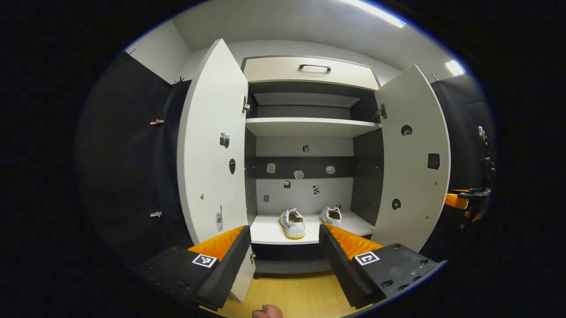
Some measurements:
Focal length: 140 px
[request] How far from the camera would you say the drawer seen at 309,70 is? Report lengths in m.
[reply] 0.404 metres.
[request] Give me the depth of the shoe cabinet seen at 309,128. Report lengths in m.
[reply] 0.525 metres.
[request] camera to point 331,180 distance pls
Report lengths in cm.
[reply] 67.7 centimetres.
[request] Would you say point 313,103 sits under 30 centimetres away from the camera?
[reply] No.
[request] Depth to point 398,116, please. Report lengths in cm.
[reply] 31.1 centimetres.
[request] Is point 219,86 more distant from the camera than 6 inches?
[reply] Yes.
